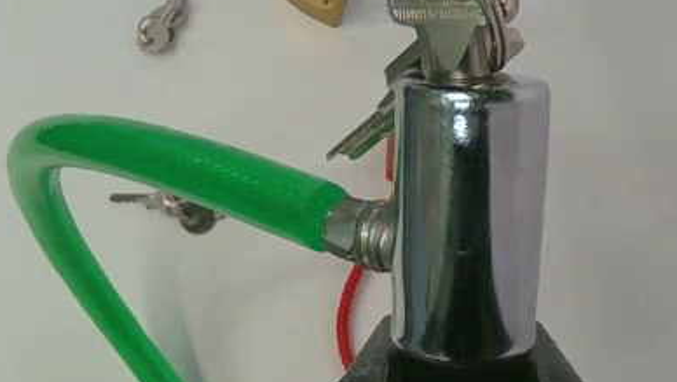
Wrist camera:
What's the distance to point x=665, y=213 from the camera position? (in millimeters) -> Point x=665, y=213 sits about 398 millimeters away.
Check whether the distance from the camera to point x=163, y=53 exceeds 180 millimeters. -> Yep.
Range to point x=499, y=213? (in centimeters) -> It's roughly 10.0 centimeters from the lens.
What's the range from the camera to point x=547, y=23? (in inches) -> Its depth is about 17.4 inches.
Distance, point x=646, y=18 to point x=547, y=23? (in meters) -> It comes to 0.076 meters.
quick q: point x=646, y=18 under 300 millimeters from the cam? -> Nope.
